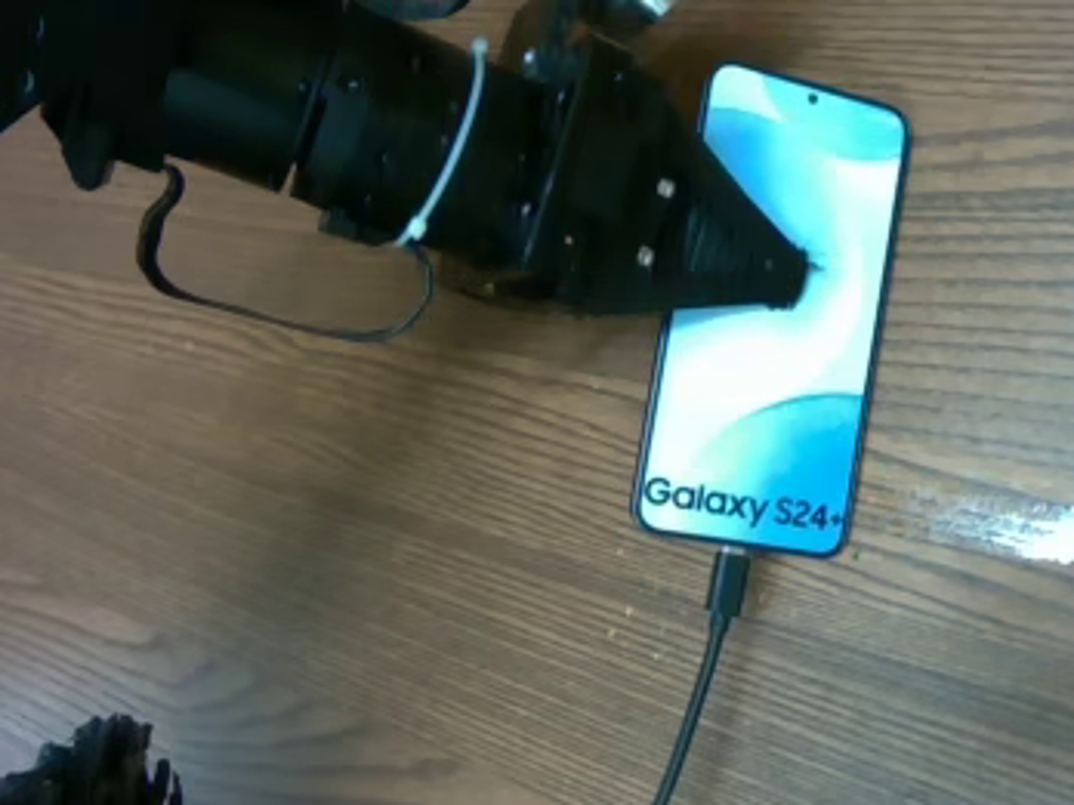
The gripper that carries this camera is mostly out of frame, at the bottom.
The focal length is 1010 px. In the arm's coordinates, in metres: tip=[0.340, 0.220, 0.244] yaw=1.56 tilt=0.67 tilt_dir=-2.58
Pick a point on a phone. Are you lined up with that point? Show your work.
Phone: pixel (745, 482)
Spot straight below the gripper: (987, 620)
Error right in the picture: about -0.074 m
Error up in the picture: about 0.045 m
Picture right, in the arm's axes = (cos(yaw), sin(yaw)) = (cos(1.56), sin(1.56)) = (0.011, 1.000)
Picture up, in the arm's axes = (-sin(yaw), cos(yaw)) = (-1.000, 0.011)
Move = error right * picture right + error up * picture up = -0.074 * (0.011, 1.000) + 0.045 * (-1.000, 0.011) = (-0.046, -0.074) m
New position = tip + move = (0.340, 0.220) + (-0.046, -0.074) = (0.294, 0.146) m
Length of the move = sqrt((-0.046)^2 + (-0.074)^2) = 0.087 m
Lined up (within 0.02 m)? 0.087 >= 0.02, so no
